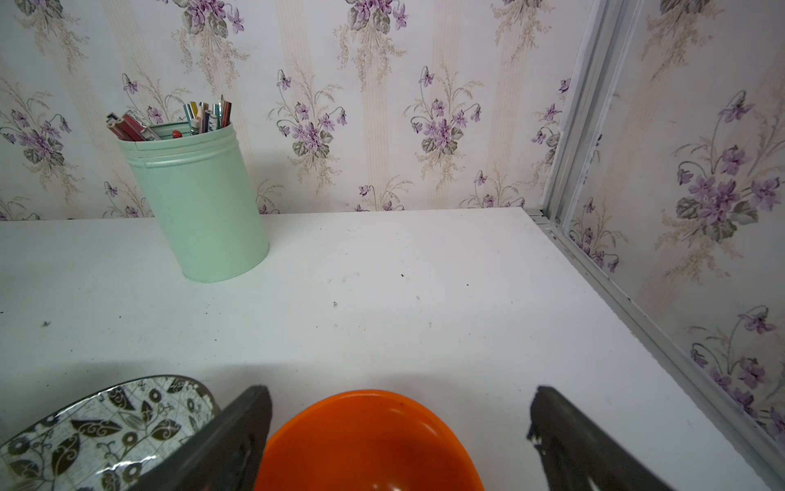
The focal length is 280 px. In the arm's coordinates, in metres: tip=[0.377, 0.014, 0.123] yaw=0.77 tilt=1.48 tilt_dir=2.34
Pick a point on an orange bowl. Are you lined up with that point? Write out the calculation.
Orange bowl: pixel (365, 442)
Spot straight below the gripper: below the image
Offset right in the image ≈ -0.019 m
Offset up in the image ≈ 0.024 m
Image right, in the arm's axes = (cos(yaw), sin(yaw)) = (cos(0.77), sin(0.77)) = (0.718, 0.696)
Image up, in the arm's axes = (-sin(yaw), cos(yaw)) = (-0.696, 0.718)
Move = offset right × image right + offset up × image up = -0.019 × (0.718, 0.696) + 0.024 × (-0.696, 0.718) = (-0.030, 0.004) m
Target = tip + move = (0.377, 0.014) + (-0.030, 0.004) = (0.347, 0.018) m
Length of the move = √((-0.030)² + 0.004²) = 0.030 m
Lined up (within 0.02 m)? 0.030 ≥ 0.02, so no
